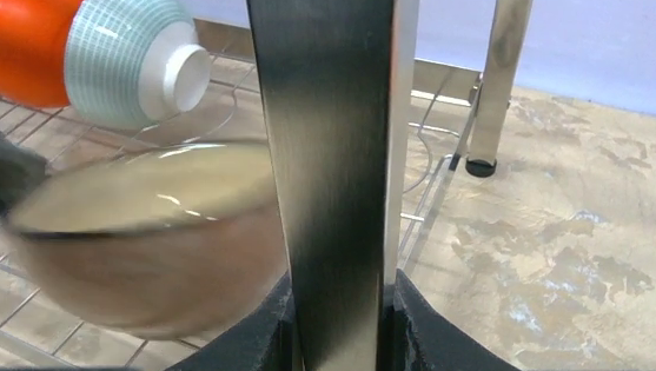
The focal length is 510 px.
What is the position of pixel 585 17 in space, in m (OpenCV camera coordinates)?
(0.221, -0.144, 0.438)

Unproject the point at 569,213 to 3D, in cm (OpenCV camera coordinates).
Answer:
(17.3, 2.0, 35.6)

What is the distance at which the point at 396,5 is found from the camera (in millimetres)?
61

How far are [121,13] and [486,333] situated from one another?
0.30 metres

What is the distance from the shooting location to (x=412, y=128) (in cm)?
43.8

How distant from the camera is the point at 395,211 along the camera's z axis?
0.278 ft

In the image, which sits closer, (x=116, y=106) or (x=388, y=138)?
(x=388, y=138)

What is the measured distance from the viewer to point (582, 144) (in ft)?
1.34

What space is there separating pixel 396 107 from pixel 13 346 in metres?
0.33

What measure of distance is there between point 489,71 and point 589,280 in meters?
0.15

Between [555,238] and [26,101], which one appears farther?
[26,101]

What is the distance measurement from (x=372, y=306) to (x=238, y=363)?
2.9cm

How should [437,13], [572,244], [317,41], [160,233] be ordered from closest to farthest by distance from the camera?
1. [317,41]
2. [160,233]
3. [572,244]
4. [437,13]

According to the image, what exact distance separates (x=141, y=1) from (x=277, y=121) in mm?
303

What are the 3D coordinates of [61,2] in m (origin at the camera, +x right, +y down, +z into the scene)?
(-0.177, -0.121, 0.357)

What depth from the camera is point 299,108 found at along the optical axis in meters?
0.07

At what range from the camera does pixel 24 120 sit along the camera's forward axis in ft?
1.57

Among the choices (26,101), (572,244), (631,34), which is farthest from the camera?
(631,34)

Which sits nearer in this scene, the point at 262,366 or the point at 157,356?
the point at 262,366

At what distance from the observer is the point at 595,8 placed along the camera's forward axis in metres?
0.43

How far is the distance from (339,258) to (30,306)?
31.6 cm

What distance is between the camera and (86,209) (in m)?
0.23

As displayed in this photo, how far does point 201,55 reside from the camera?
0.37 meters
